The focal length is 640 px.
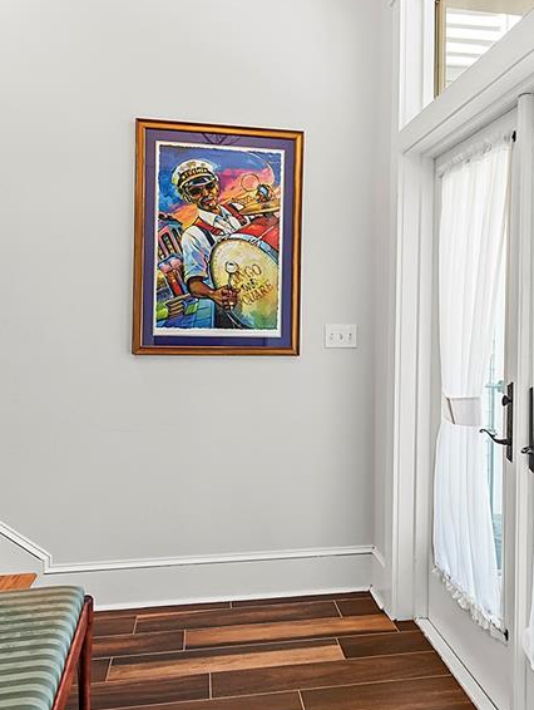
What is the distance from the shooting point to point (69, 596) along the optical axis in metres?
1.88

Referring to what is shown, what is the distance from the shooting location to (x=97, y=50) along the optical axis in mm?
2731

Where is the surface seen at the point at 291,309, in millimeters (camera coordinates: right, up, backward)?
(114, 213, -2924)

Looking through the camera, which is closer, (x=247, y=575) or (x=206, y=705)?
(x=206, y=705)

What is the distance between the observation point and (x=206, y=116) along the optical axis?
2.82m

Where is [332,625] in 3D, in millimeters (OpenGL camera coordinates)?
(276, -1123, -2701)

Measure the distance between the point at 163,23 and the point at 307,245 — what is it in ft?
3.84

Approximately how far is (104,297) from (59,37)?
1.13 metres

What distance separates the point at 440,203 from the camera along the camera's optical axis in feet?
8.33

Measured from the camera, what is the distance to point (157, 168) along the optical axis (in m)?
2.79

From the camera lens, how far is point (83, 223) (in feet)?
9.10

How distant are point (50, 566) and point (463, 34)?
9.02ft

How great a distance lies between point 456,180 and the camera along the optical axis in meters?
2.37

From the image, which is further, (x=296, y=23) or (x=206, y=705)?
(x=296, y=23)

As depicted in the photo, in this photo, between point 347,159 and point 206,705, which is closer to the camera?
point 206,705

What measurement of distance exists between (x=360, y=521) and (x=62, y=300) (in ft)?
5.58

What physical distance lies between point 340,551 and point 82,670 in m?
1.43

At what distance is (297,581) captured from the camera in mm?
3004

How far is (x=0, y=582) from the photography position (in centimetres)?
259

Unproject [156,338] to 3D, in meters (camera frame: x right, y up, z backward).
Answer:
(-0.49, 0.08, -2.84)

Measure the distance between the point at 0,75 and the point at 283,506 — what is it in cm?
225
